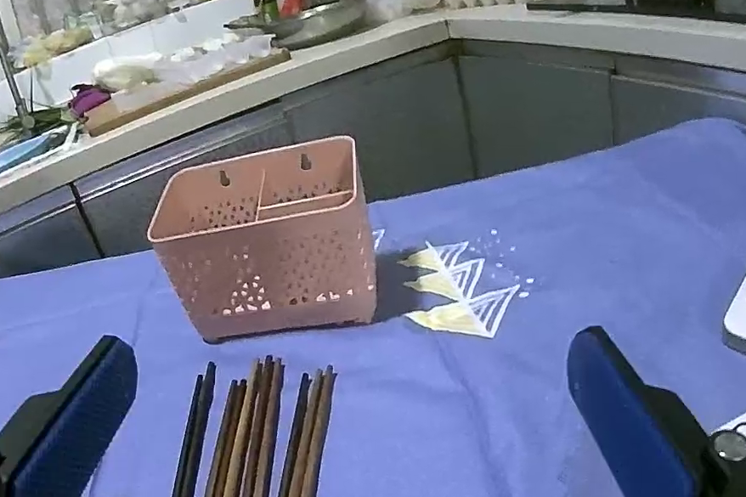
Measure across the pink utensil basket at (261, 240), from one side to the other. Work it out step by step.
Actual size: about 14.6 cm
Opposite edges: (244, 157), (278, 329)
Apparent size = sqrt((278 - 244)^2 + (329 - 157)^2) = 175 px
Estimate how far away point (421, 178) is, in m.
1.035
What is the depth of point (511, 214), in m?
0.484
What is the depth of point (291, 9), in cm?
123.8
